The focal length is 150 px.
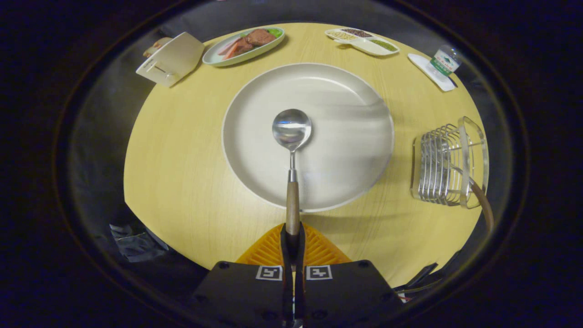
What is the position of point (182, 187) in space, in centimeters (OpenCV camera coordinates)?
(-19.5, 3.6, 20.6)

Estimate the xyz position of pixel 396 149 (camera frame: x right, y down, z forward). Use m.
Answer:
(0.142, -0.033, 0.170)

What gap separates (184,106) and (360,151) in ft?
1.18

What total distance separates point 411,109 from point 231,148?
286mm

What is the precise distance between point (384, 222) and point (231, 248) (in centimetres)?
22.5

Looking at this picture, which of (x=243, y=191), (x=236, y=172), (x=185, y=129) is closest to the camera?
(x=236, y=172)

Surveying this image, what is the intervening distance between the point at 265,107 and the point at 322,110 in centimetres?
8.0

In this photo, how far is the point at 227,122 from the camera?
0.570 ft

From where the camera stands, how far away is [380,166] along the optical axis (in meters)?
0.15

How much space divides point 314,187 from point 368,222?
91 mm

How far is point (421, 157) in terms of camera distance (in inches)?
5.40

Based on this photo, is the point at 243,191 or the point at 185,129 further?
the point at 185,129

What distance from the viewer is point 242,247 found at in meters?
0.18

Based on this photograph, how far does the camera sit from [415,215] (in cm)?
15.6

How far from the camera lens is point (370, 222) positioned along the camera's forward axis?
16.6 centimetres

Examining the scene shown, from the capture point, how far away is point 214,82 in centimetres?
23.0

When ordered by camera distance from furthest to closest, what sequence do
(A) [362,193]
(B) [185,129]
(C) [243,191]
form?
(B) [185,129] → (C) [243,191] → (A) [362,193]

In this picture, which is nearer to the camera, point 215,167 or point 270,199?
point 270,199

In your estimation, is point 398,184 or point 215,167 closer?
point 398,184

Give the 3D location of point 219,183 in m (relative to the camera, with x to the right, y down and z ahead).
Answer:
(-0.109, 0.023, 0.197)

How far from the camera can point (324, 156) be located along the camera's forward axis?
0.582ft

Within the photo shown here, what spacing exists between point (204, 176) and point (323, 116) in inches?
7.93

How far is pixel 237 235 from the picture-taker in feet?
0.61
